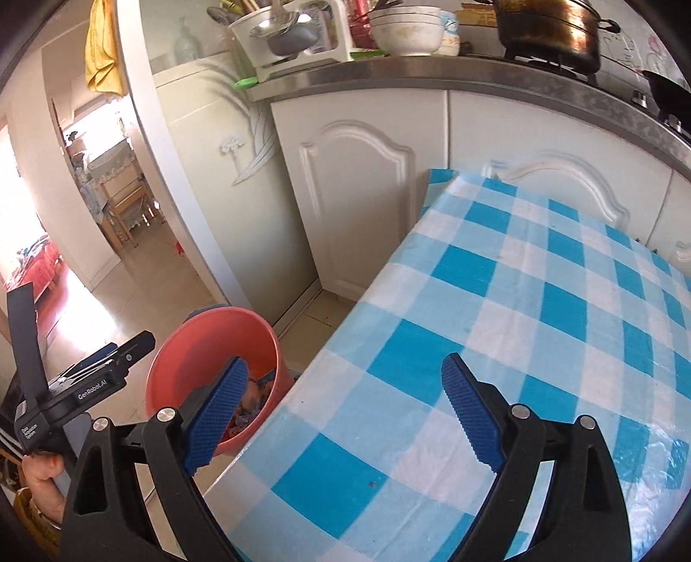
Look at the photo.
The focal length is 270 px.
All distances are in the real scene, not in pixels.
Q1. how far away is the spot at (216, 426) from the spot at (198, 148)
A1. 62.6cm

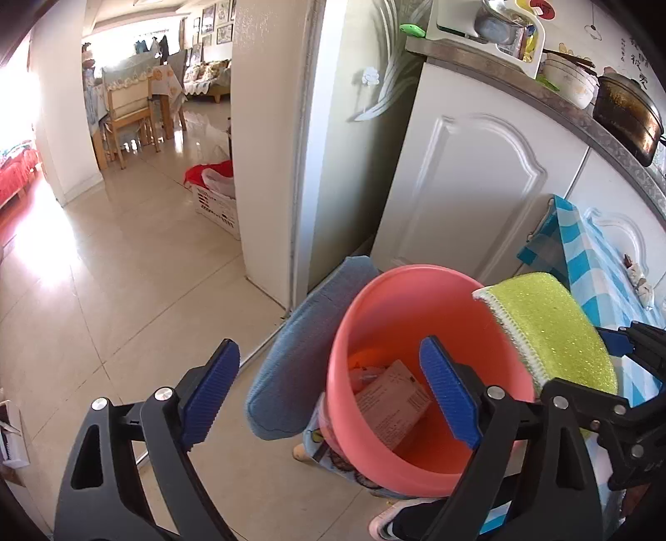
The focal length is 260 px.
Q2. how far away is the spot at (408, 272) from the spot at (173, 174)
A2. 171.2cm

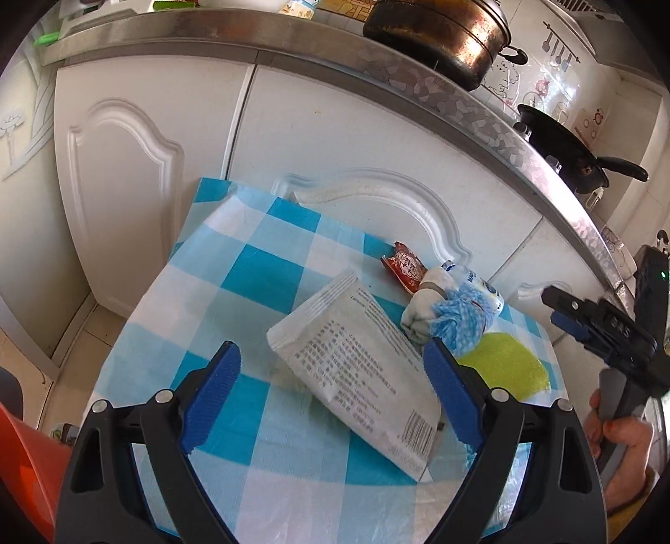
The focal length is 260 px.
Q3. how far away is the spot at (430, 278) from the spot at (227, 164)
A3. 26.1cm

